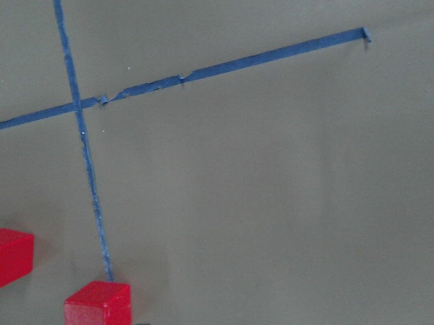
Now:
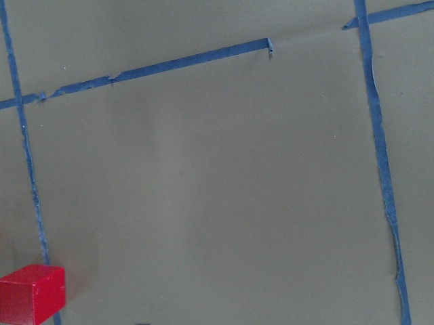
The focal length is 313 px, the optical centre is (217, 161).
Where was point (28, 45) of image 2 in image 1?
[87, 44]
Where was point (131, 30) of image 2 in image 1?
[204, 24]
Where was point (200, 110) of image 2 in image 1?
[284, 109]
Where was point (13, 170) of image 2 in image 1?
[72, 179]
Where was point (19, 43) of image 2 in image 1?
[77, 43]
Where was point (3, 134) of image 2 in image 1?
[61, 141]
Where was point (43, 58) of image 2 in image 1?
[104, 58]
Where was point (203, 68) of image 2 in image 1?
[287, 63]
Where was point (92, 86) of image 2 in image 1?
[160, 87]
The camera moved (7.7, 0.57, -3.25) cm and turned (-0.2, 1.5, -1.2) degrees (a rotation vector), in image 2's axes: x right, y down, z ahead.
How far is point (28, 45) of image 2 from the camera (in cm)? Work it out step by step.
Same point in image 1: (87, 44)
Lens distortion: small
Corrected for the turn = (87, 44) rotated by (0.2, -1.5, 1.2) degrees = (80, 39)
Parallax in x = 80 − 28 = 52 px
Pixels from centre = 80 − 217 = -137 px
Depth = (focal length × move right − pixels from centre × move ahead) ÷ parallax = (313 × 7.7 − (-137) × (-3.25)) ÷ 52 = (2410.1 − 445.25) ÷ 52 = 1964.85 ÷ 52 = 37.8 cm
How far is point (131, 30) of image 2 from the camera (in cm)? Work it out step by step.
Same point in image 1: (204, 24)
Lens distortion: small
Corrected for the turn = (204, 24) rotated by (0.2, -1.5, 1.2) degrees = (199, 22)
Parallax in x = 199 − 131 = 68 px
Pixels from centre = 199 − 217 = -18 px
Depth = (focal length × move right − pixels from centre × move ahead) ÷ parallax = (313 × 7.7 − (-18) × (-3.25)) ÷ 68 = (2410.1 − 58.5) ÷ 68 = 2351.6 ÷ 68 = 34.6 cm
